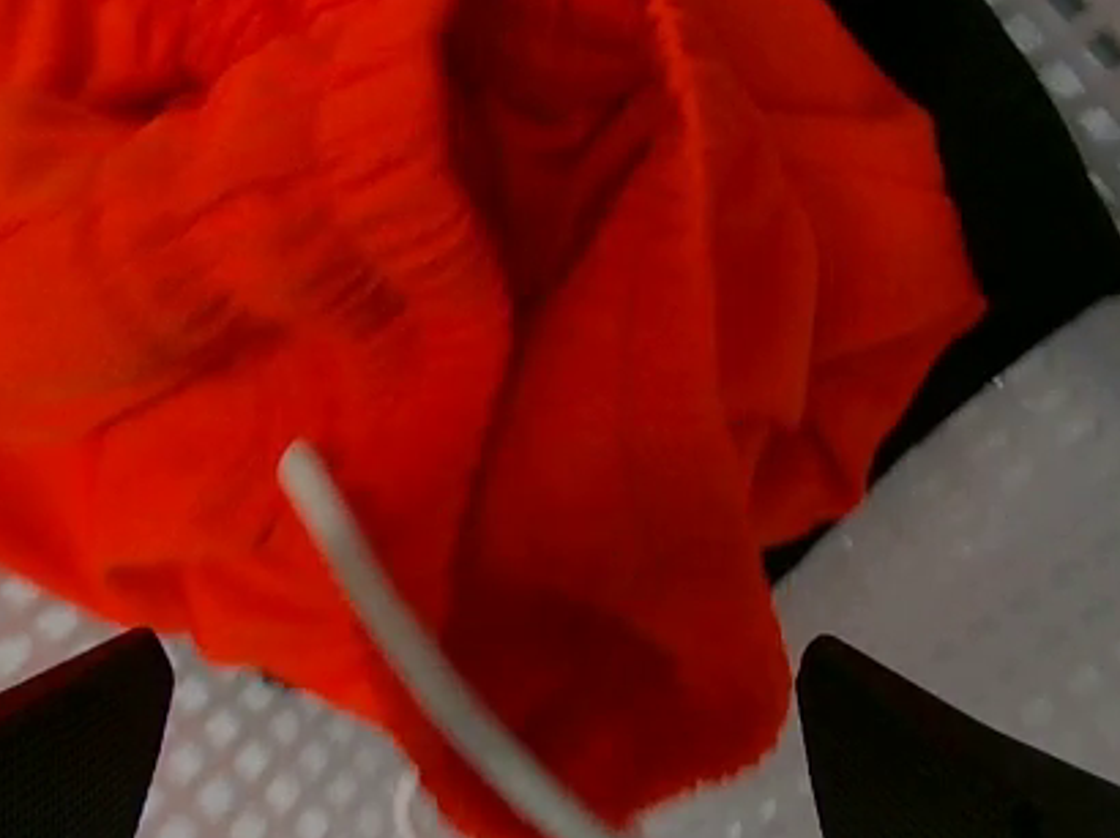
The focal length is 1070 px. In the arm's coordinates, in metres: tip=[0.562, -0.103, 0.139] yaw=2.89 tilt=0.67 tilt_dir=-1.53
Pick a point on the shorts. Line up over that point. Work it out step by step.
Shorts: at (334, 214)
Where the gripper would land: (511, 613)
Offset right in the image ≈ -0.014 m
Offset up in the image ≈ 0.057 m
Image right, in the arm's axes = (cos(yaw), sin(yaw)) = (cos(2.89), sin(2.89)) = (-0.969, 0.249)
Image up, in the arm's axes = (-sin(yaw), cos(yaw)) = (-0.249, -0.969)
Move = offset right × image right + offset up × image up = -0.014 × (-0.969, 0.249) + 0.057 × (-0.249, -0.969) = (-0.001, -0.059) m
Goal = tip + move = (0.562, -0.103) + (-0.001, -0.059) = (0.561, -0.162) m
Length of the move = √((-0.001)² + (-0.059)²) = 0.059 m
Lined up already (within 0.02 m)? 0.059 ≥ 0.02, so no
